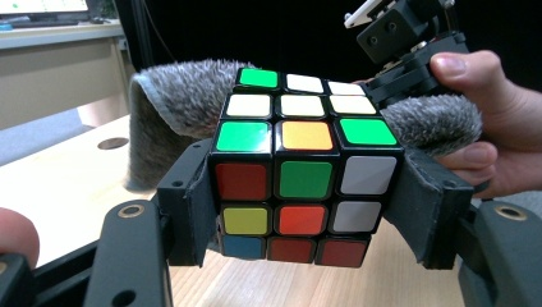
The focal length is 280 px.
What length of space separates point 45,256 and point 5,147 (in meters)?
1.93

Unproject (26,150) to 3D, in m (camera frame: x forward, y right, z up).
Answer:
(1.721, -1.530, 0.021)

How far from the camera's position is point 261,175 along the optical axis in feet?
0.28

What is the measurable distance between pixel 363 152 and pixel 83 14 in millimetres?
2247

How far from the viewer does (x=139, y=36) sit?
55.97 inches

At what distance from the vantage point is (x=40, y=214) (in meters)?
0.32

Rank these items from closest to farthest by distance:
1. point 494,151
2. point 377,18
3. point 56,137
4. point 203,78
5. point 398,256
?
point 203,78, point 494,151, point 377,18, point 398,256, point 56,137

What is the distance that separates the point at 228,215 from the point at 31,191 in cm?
39.6

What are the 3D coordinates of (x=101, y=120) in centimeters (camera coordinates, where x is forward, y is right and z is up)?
(196.9, -120.7, 23.3)

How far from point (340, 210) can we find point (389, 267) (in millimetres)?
211

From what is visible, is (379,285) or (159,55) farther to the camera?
(159,55)

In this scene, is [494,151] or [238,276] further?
[238,276]

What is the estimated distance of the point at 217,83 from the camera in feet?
0.46

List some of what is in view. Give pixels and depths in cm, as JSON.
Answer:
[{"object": "cube", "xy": [301, 168], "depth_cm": 8.2}]

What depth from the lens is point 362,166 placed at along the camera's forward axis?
0.08m

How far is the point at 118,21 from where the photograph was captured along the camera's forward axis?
1.76 meters

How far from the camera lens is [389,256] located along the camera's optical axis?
272 millimetres

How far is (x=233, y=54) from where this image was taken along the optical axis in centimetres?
133.9
